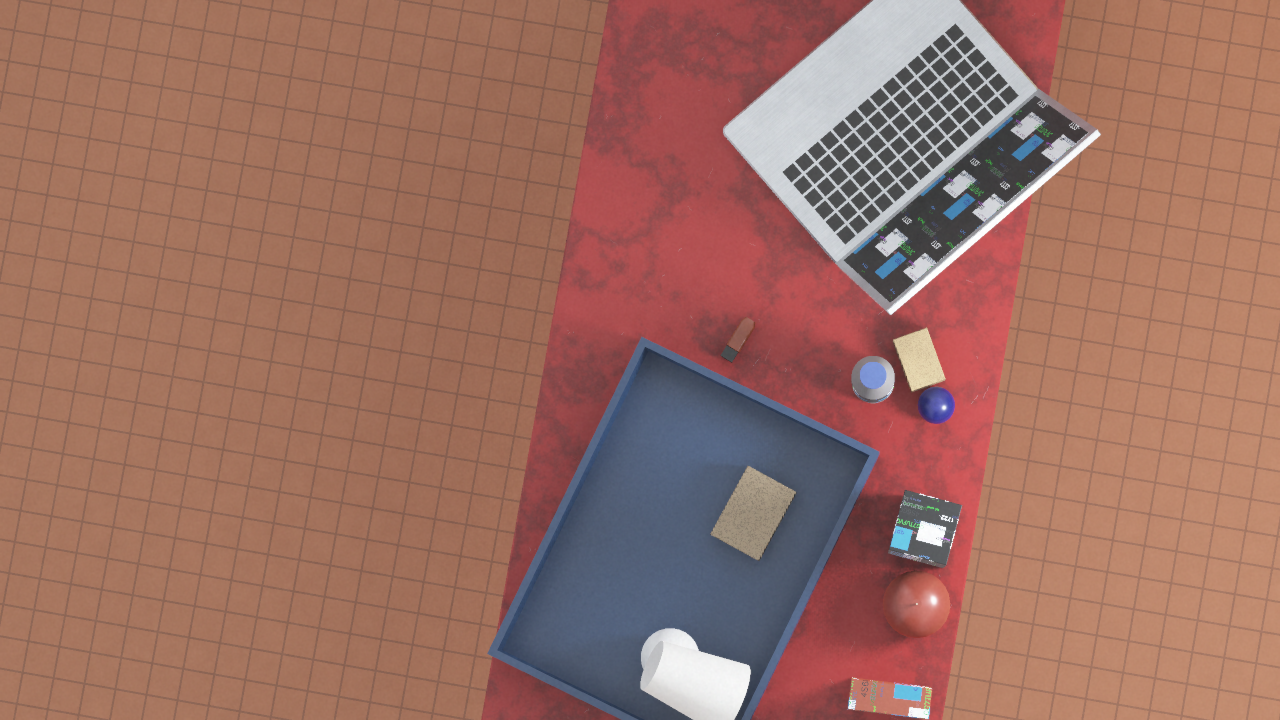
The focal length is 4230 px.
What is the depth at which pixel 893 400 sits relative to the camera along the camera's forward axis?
15.947ft

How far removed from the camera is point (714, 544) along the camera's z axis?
4858 millimetres

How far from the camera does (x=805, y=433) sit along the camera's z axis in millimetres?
4861

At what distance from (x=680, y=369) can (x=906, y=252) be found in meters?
0.306

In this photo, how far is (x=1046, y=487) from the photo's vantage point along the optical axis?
18.079 feet

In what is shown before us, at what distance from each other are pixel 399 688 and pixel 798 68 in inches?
44.35

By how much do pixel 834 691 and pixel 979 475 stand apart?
298 mm

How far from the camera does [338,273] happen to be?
5579mm

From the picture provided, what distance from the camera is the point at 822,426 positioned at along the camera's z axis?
4.788m

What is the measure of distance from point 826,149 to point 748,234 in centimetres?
13.3

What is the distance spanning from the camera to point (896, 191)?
4.863 metres

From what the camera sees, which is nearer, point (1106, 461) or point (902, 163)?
point (902, 163)

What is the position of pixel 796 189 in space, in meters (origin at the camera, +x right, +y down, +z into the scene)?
(0.180, -0.196, 4.871)

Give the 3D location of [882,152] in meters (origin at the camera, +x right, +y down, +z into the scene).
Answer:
(0.279, -0.239, 4.867)

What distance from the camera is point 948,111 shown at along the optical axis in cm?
486.6

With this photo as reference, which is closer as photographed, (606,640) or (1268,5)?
(606,640)
